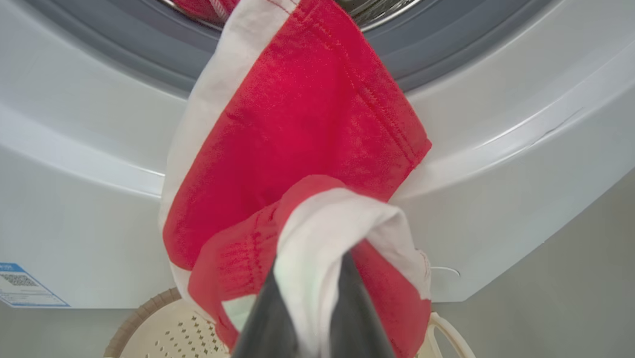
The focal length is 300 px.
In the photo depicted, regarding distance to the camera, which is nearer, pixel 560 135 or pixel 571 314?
pixel 560 135

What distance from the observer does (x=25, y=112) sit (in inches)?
6.79

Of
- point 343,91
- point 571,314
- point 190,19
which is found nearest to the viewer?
point 343,91

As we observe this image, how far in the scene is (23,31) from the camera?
145 mm

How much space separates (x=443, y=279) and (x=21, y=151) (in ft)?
1.36

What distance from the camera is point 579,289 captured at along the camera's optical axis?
0.48 metres

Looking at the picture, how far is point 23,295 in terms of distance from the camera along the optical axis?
30.1 cm

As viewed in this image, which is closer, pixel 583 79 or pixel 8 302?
pixel 583 79

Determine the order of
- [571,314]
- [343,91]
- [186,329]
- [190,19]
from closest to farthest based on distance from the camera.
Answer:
[343,91]
[190,19]
[186,329]
[571,314]

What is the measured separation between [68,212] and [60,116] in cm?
7.9

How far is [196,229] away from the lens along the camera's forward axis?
0.597 feet

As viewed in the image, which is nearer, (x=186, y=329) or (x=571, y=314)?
(x=186, y=329)

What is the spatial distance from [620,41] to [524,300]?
0.43m

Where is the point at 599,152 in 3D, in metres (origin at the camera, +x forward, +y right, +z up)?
(0.214, 0.208, 0.020)

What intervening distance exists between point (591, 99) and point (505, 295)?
0.39 m

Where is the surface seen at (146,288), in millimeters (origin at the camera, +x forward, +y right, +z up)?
(309, -187, -119)

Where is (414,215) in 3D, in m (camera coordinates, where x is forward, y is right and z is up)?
(0.250, 0.083, -0.032)

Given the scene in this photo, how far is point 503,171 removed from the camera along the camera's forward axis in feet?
0.72

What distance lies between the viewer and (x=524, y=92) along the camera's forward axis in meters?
0.19

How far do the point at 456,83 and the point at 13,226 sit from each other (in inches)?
13.50

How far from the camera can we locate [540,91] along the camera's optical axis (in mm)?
190

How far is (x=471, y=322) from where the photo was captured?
1.374 feet

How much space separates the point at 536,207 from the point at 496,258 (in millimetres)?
95
